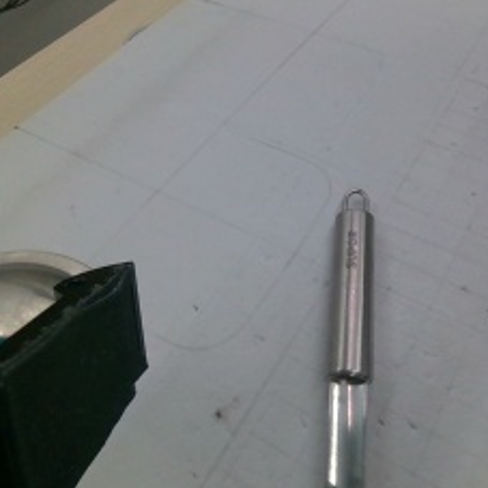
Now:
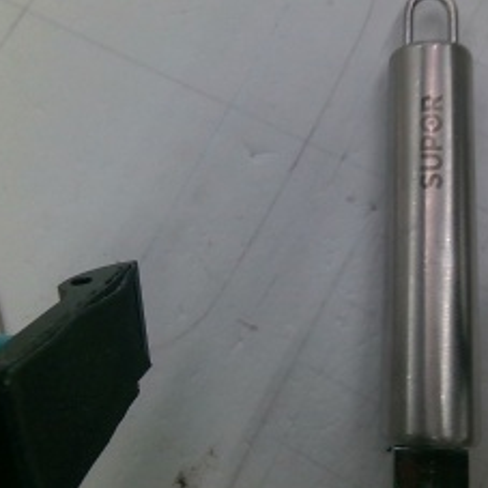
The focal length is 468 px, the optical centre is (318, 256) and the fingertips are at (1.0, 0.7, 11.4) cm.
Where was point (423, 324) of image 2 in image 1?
[347, 325]
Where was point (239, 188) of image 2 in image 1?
[259, 273]
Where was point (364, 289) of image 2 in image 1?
[320, 321]
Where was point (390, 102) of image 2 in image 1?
[335, 235]
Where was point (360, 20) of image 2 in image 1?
[323, 201]
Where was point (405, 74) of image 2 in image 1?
[342, 222]
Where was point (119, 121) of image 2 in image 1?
[200, 241]
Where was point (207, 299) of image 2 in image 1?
[239, 325]
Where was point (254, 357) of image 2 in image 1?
[262, 353]
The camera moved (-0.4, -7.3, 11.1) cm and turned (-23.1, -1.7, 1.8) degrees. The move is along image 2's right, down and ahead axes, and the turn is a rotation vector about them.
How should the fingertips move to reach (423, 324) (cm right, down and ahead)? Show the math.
Same point in image 1: (347, 325)
Lens distortion: small
Corrected for the turn = (347, 325) rotated by (23.1, 1.7, -1.8) degrees = (361, 132)
Shift in y = 132 - 324 = -192 px
Pixels from centre = 132 - 256 = -124 px
Depth = (focal length * move down - pixels from centre * move ahead) / shift = (468 * (-7.3) - (-124) * 11.1) / (-192) = (-3416.4 - (-1376.4)) / (-192) = -2040 / (-192) = 10.6 cm
Right of the camera = (x - centre x) * depth / focal length = (423 - 318) * 10.6 / 468 = 2.4 cm
Down from the camera = (y - centre y) * depth / focal length = (324 - 256) * 10.6 / 468 = 1.5 cm
From the fingertips = (right, down, depth) - fingertips = (2.4, 1.5, 10.6) - (1.0, 0.7, 11.4) = (1.4, 0.8, -0.8) cm
Between the fingers? yes
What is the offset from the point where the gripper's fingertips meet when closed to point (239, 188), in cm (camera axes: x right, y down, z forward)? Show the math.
Same point in image 1: (259, 273)
Lens distortion: small
Corrected for the turn = (259, 273) rotated by (23.1, 1.7, -1.8) degrees = (267, 78)
Shift in y = 78 - 188 = -110 px
Pixels from centre = 78 - 256 = -178 px
Depth = (focal length * move down - pixels from centre * move ahead) / shift = (468 * (-7.3) - (-178) * 11.1) / (-110) = (-3416.4 - (-1975.8)) / (-110) = -1440.6 / (-110) = 13.1 cm
Right of the camera = (x - centre x) * depth / focal length = (239 - 318) * 13.1 / 468 = -2.2 cm
Down from the camera = (y - centre y) * depth / focal length = (188 - 256) * 13.1 / 468 = -1.9 cm
From the fingertips = (right, down, depth) - fingertips = (-2.2, -1.9, 13.1) - (1.0, 0.7, 11.4) = (-3.2, -2.6, 1.7) cm
Between the fingers? no
